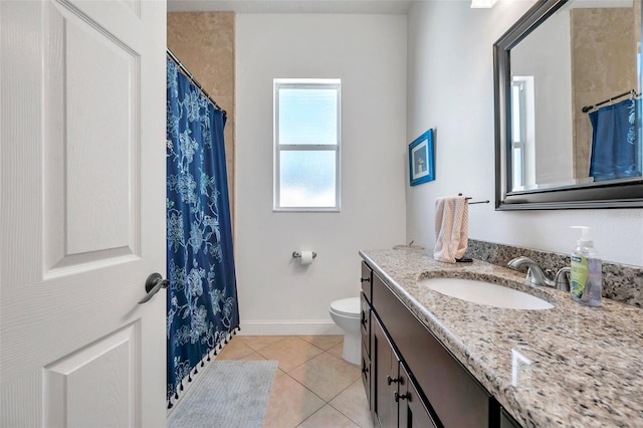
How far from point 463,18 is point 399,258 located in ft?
4.47

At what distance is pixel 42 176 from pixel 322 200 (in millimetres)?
1934

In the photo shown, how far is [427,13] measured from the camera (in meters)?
1.81

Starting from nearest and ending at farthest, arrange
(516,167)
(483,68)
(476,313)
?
(476,313) → (516,167) → (483,68)

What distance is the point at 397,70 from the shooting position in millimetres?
2240

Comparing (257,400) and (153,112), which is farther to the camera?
(257,400)

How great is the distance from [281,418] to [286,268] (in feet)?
3.63

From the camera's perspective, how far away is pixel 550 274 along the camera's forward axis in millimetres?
822

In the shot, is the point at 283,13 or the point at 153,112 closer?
the point at 153,112

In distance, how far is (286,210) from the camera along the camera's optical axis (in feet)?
7.39

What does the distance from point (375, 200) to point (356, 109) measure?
2.74 feet

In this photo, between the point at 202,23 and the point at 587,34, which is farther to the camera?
the point at 202,23

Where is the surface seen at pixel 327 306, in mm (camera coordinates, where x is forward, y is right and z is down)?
(2254, 49, 830)

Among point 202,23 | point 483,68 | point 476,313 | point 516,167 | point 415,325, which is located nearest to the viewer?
point 476,313

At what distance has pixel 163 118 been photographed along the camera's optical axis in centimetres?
84

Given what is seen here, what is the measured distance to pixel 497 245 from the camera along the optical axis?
1100 millimetres

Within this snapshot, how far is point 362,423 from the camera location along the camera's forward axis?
1.29 metres

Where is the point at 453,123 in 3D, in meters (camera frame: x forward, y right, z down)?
(1.49, 0.78, -0.54)

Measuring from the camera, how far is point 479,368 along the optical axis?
0.39 metres

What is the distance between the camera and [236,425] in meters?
1.28

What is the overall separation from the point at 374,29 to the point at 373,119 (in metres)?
0.77

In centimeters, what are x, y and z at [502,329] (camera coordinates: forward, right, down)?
(49, 36, 23)

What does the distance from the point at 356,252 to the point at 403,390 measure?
1.52m
